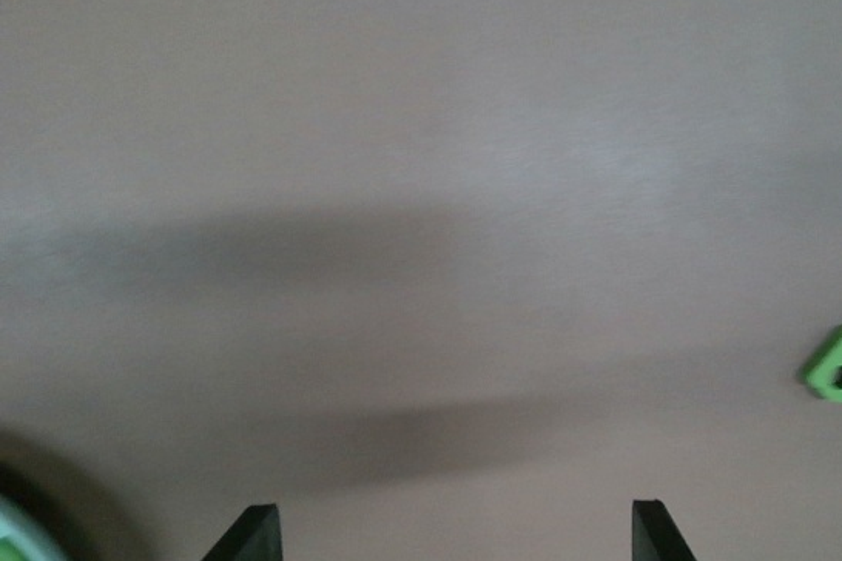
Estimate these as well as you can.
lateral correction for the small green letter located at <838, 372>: right
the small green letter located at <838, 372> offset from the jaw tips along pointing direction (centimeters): 10
